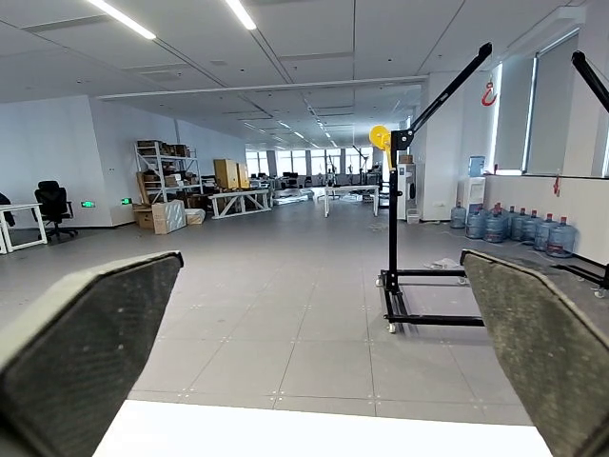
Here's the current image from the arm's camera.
Looking at the spot at pixel (166, 408) and the spot at pixel (167, 259), the camera sits closer to the spot at pixel (167, 259).
The spot at pixel (333, 430) sits 43 centimetres from the camera.
In this image, the depth of the spot at pixel (390, 315) is roughly 207 centimetres.
Of the spot at pixel (411, 328) and the spot at pixel (493, 315), the lower depth value goes to the spot at pixel (493, 315).
Looking through the camera, the spot at pixel (521, 392) is about 7 centimetres away.
Measured in 3D, the distance from the spot at pixel (390, 315) to the spot at pixel (521, 392) is 211 centimetres.
